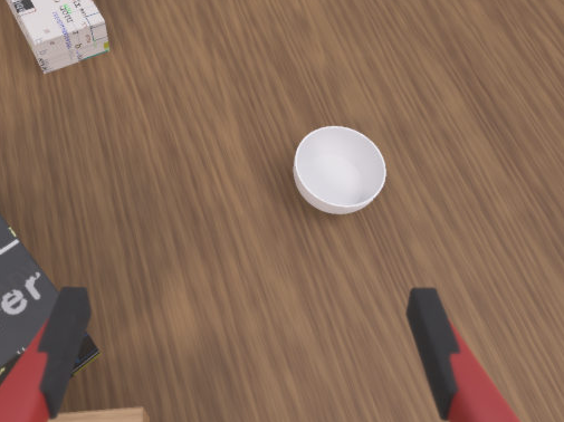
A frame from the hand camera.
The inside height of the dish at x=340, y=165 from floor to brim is 0.025 m.
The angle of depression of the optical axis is 64 deg.
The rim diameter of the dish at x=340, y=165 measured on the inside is 0.059 m.
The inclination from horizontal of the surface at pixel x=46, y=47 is 89 deg.
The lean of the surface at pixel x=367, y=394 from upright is 90 deg.
